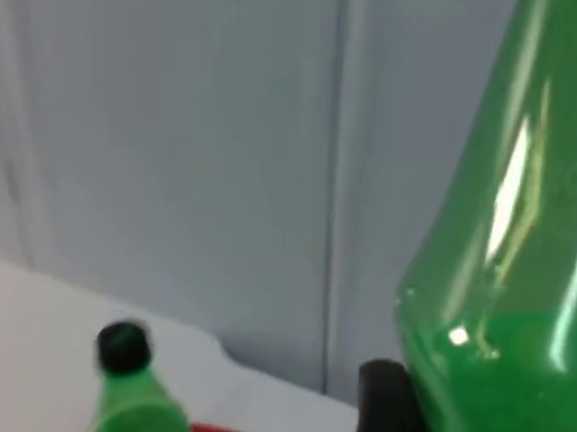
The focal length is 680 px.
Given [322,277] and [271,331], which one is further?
[271,331]

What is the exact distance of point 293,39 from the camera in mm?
530

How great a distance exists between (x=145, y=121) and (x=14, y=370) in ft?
0.942

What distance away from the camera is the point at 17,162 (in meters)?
0.766

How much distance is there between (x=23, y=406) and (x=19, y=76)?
327mm

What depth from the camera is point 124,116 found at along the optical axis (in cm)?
65.7

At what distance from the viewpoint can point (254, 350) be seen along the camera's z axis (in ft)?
2.400

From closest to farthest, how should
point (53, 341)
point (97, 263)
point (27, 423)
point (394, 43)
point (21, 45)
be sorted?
1. point (394, 43)
2. point (27, 423)
3. point (21, 45)
4. point (53, 341)
5. point (97, 263)

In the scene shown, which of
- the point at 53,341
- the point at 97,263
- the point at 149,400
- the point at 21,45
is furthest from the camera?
the point at 97,263

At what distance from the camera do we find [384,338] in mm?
637

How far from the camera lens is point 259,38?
544mm

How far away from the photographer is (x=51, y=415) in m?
0.642

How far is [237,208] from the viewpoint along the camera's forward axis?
645 mm

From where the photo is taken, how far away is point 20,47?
0.679m

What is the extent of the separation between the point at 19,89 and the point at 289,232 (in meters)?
0.322

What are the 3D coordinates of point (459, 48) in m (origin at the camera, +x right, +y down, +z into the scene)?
(0.117, -0.114, 0.471)

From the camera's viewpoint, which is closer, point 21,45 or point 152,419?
point 152,419

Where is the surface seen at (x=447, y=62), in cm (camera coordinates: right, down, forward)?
(11.0, -10.7, 48.0)

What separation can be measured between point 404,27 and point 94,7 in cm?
28.8

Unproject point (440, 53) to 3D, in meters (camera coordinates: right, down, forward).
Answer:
(0.106, -0.113, 0.479)

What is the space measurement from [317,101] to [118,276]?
0.358m

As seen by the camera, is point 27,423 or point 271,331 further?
point 271,331

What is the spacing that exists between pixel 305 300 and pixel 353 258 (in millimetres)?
80
